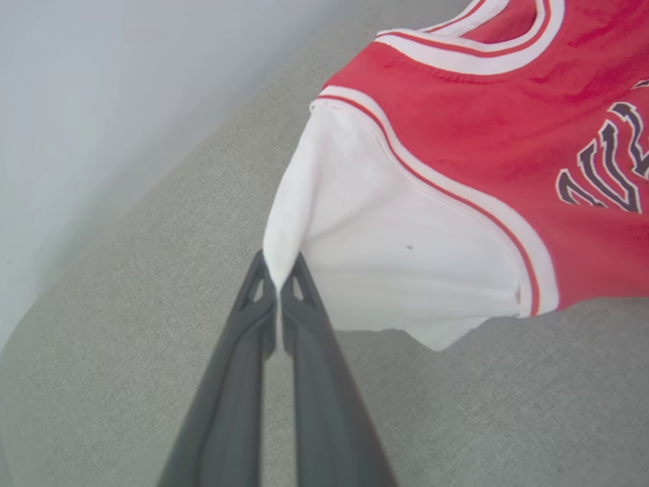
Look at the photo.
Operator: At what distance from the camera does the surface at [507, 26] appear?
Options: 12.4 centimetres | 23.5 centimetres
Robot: 23.5 centimetres
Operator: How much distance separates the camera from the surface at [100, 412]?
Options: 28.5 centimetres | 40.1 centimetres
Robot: 28.5 centimetres
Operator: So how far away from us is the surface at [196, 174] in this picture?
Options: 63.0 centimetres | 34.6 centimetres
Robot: 34.6 centimetres
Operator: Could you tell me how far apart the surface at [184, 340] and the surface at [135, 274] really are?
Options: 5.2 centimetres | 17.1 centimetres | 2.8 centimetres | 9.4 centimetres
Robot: 9.4 centimetres
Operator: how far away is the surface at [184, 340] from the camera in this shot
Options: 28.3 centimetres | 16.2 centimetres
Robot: 28.3 centimetres
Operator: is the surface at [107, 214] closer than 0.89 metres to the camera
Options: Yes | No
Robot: Yes
